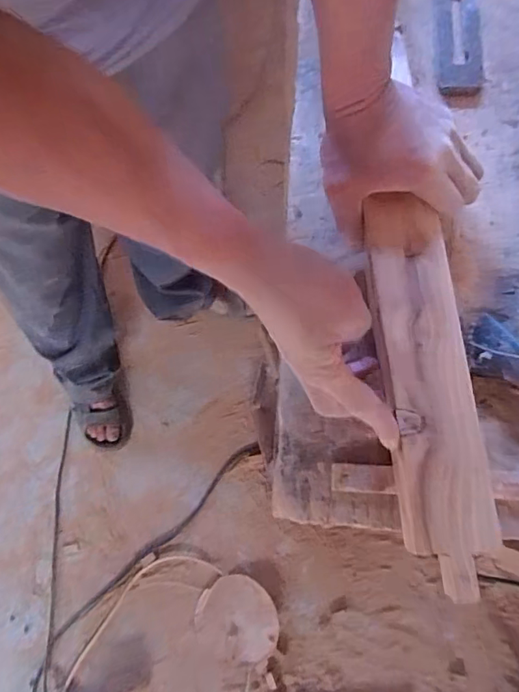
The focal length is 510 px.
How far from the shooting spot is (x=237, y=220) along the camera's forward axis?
0.303 meters

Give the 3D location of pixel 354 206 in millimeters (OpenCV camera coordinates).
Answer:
(77, -113, 411)

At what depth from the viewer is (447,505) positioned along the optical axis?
34.6cm

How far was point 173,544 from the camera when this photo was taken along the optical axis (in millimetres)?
1050

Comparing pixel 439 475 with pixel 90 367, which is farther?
pixel 90 367

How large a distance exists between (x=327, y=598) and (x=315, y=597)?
2.3 centimetres

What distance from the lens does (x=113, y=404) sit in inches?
43.24

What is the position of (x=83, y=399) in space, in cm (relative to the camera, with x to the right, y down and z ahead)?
(-37.8, 11.4, 109.0)

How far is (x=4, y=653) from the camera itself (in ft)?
3.323

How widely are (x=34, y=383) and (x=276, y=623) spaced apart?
73.4cm

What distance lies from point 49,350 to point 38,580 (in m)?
0.479

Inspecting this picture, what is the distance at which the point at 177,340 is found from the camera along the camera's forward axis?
1.147 meters

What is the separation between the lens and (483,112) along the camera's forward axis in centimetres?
48.7

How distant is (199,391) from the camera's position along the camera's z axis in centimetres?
113.1

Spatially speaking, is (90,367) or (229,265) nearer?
(229,265)

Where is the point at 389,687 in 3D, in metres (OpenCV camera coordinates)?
(0.244, 0.640, 0.952)

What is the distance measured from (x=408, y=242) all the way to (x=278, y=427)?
0.184 metres

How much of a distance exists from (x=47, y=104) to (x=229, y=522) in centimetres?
93.7

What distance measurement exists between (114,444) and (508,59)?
965 millimetres

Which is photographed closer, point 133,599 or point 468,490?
point 468,490

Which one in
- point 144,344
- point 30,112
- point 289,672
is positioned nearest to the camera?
point 30,112

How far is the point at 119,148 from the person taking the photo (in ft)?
0.924

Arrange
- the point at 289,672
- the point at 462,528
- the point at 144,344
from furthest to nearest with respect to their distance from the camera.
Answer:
the point at 144,344
the point at 289,672
the point at 462,528
